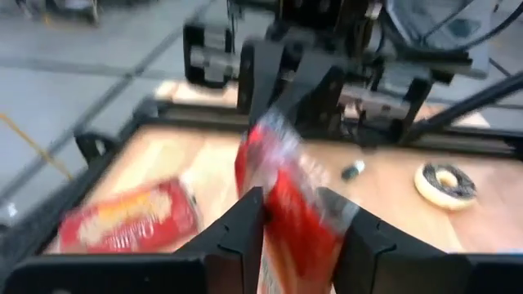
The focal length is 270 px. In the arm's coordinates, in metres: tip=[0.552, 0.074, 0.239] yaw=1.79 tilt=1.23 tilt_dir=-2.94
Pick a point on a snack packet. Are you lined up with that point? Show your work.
Snack packet: at (309, 219)
Spot straight below the gripper: (288, 196)
Gap right in the picture ≈ 0.003 m
Gap up in the picture ≈ -0.023 m
Picture right, in the arm's axes = (cos(yaw), sin(yaw)) = (cos(1.79), sin(1.79)) = (-0.217, 0.976)
Picture up, in the arm's axes = (-sin(yaw), cos(yaw)) = (-0.976, -0.217)
Move = gap right · picture right + gap up · picture up = 0.003 · (-0.217, 0.976) + (-0.023) · (-0.976, -0.217) = (0.022, 0.008) m
Target = tip + move = (0.552, 0.074) + (0.022, 0.008) = (0.574, 0.082) m
Distance to move = √(0.022² + 0.008²) = 0.023 m
Lined up (within 0.02 m)? 0.023 ≥ 0.02, so no
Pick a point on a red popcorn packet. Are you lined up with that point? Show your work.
Red popcorn packet: at (135, 223)
Spot straight below the gripper: (288, 196)
Gap right in the picture ≈ -0.168 m
Gap up in the picture ≈ 0.127 m, after correcting for the viewing angle (in raw pixels, the point is below the landing spot)
Picture right, in the arm's axes = (cos(yaw), sin(yaw)) = (cos(1.79), sin(1.79)) = (-0.217, 0.976)
Picture up, in the arm's axes = (-sin(yaw), cos(yaw)) = (-0.976, -0.217)
Move = gap right · picture right + gap up · picture up = -0.168 · (-0.217, 0.976) + 0.127 · (-0.976, -0.217) = (-0.087, -0.192) m
Target = tip + move = (0.552, 0.074) + (-0.087, -0.192) = (0.465, -0.118) m
Distance to move = √((-0.087)² + (-0.192)²) = 0.211 m
Lined up (within 0.02 m)? 0.211 ≥ 0.02, so no
